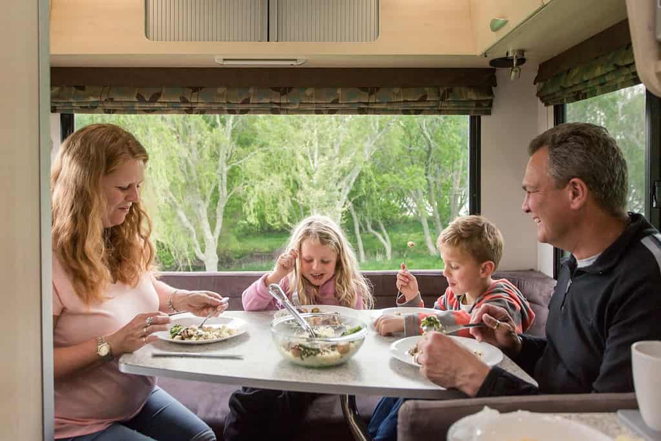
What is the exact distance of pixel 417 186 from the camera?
11.9 feet

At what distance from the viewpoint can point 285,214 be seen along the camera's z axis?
3.62m

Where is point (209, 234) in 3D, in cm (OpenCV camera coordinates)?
(-78, 9, 364)

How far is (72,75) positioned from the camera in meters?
3.38

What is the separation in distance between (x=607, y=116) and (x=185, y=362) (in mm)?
2304

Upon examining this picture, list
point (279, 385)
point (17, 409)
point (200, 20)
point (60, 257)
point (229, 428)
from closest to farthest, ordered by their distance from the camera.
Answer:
1. point (17, 409)
2. point (279, 385)
3. point (60, 257)
4. point (229, 428)
5. point (200, 20)

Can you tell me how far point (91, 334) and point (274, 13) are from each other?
1955 mm

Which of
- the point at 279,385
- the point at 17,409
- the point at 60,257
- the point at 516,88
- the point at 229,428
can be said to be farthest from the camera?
the point at 516,88

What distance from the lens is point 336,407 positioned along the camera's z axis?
231 cm

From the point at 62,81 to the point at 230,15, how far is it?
3.86ft

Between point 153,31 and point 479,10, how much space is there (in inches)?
66.2

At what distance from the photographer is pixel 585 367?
4.90 feet

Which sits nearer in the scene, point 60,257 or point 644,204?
point 60,257

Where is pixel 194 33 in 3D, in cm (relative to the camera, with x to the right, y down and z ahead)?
(-71, -98, 297)

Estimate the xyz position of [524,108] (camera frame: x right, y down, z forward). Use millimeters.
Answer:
(1201, -693, 3514)

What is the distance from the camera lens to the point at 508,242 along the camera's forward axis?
3.53 m

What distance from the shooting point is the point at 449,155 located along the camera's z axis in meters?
3.61

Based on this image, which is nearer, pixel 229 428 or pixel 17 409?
pixel 17 409

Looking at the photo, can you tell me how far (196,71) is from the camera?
339 centimetres

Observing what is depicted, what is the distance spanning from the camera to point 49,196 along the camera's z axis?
1021 millimetres

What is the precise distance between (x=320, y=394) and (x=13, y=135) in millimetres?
1811

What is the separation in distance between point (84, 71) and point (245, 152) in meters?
1.06

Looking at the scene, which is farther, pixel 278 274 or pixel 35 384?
pixel 278 274
